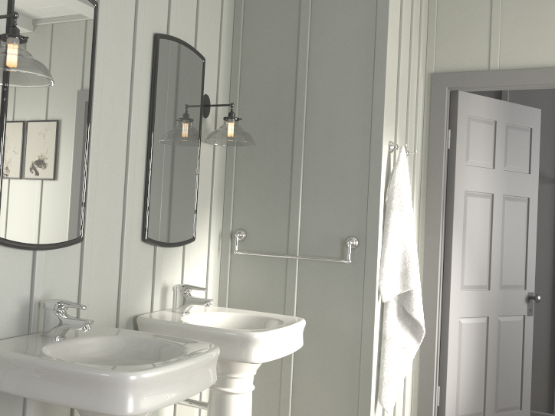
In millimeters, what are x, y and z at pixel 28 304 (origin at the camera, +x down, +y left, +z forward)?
(302, 773, 2043)

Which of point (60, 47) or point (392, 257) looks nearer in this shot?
point (60, 47)

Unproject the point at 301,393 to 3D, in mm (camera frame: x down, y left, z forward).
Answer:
(847, -105, 3155)

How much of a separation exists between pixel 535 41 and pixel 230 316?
89.7 inches

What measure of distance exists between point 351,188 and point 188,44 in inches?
38.1

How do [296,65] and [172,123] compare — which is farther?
[296,65]

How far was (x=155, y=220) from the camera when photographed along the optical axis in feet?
8.86

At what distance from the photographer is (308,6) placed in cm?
320

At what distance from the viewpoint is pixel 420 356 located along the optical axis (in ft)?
13.0

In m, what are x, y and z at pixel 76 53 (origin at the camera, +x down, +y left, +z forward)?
(-0.51, 0.67, 2.18)

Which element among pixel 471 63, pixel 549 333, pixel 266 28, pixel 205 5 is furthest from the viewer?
pixel 549 333

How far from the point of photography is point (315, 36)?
320 centimetres

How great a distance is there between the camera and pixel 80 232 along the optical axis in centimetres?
224

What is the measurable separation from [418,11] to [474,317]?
1780 mm

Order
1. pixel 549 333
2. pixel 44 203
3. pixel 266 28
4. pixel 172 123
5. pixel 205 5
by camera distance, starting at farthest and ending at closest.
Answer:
pixel 549 333 > pixel 266 28 > pixel 205 5 > pixel 172 123 > pixel 44 203

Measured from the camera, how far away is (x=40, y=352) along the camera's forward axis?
71.7 inches

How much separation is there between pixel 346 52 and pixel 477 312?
1.85 m

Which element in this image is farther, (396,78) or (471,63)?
(471,63)

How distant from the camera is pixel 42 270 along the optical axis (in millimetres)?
2078

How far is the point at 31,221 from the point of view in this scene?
79.3 inches

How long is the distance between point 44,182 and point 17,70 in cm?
50

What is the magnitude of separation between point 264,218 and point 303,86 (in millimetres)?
646

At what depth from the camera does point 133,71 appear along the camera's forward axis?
8.25 ft
